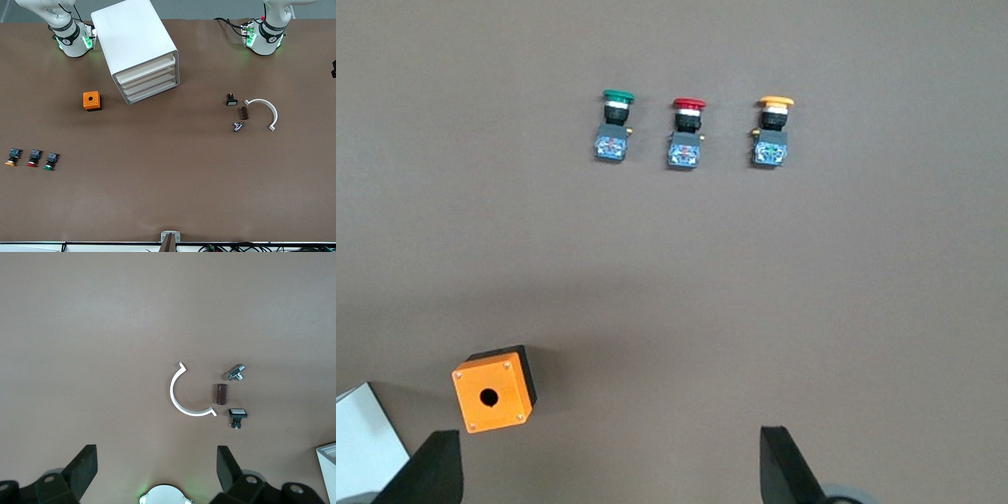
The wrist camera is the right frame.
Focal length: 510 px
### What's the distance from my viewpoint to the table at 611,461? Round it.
67 cm

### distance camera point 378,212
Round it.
61 cm

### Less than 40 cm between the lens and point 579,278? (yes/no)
no

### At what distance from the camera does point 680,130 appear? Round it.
60 cm

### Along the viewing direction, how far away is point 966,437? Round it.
68 cm

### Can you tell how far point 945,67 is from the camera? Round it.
62 cm

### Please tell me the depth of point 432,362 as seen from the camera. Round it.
64 cm

